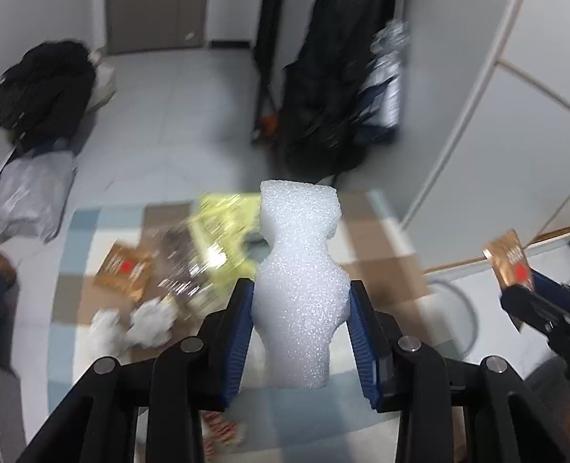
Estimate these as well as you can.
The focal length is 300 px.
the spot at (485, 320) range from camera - 78.0 cm
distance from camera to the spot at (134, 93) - 136.7 cm
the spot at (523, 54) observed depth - 26.0 cm
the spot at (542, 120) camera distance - 36.8 cm
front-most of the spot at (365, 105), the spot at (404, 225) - The spot at (365, 105)
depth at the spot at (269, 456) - 20.2 cm
